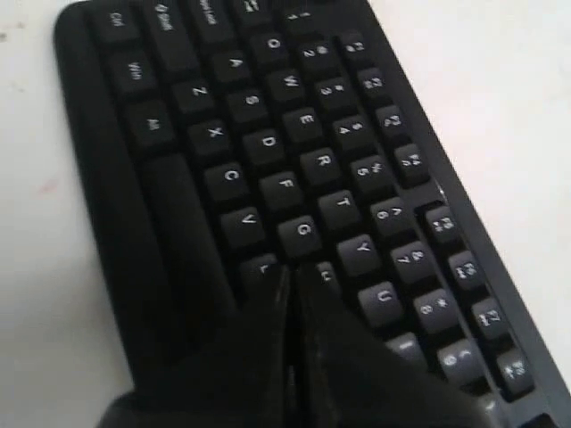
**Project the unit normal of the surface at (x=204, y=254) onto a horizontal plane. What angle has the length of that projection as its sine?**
5°

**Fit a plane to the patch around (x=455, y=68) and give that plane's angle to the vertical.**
90°

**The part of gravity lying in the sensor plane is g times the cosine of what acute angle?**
70°

